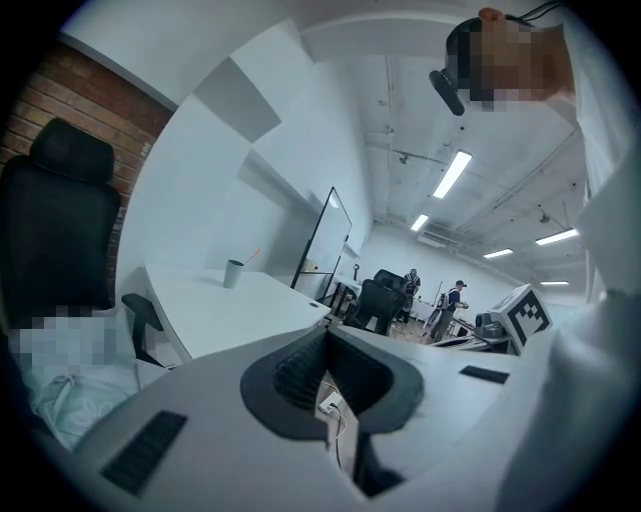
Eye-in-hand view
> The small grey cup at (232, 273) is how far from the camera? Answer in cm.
About 60.9 centimeters.
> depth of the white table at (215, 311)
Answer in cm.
It's roughly 41.2 centimeters from the lens.
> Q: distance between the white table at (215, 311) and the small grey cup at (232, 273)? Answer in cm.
It comes to 22.7 centimeters.
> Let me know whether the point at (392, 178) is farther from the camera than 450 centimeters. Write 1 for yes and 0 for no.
0
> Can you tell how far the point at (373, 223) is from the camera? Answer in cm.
Maybe 493.7 centimeters.
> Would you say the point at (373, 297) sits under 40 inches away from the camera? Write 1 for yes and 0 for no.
0
